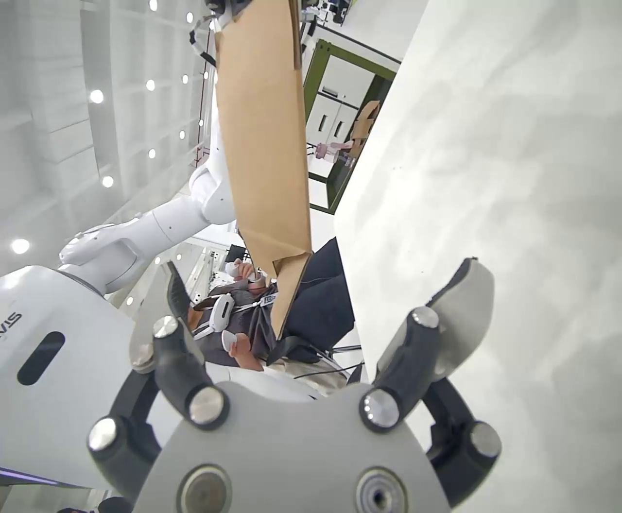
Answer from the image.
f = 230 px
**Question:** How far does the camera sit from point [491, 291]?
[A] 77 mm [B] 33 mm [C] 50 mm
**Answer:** [A]

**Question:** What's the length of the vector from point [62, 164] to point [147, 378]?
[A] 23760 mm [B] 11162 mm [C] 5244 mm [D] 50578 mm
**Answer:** [C]

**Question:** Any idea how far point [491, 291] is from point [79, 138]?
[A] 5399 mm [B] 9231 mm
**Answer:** [A]

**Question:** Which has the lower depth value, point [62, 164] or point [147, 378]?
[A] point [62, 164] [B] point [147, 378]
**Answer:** [B]

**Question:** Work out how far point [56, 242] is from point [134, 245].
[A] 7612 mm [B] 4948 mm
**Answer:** [B]

